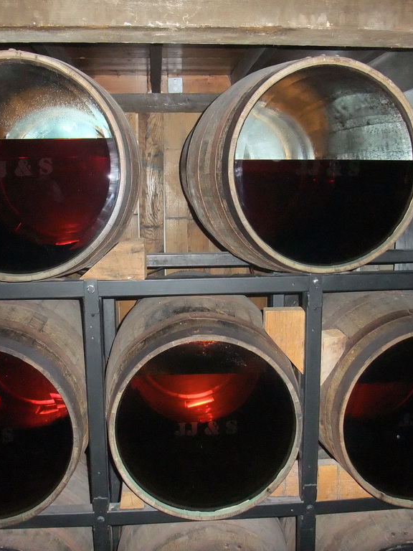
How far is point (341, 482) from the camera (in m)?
1.765
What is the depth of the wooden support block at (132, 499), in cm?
171.8
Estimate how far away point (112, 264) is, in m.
1.575
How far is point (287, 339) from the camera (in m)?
1.644
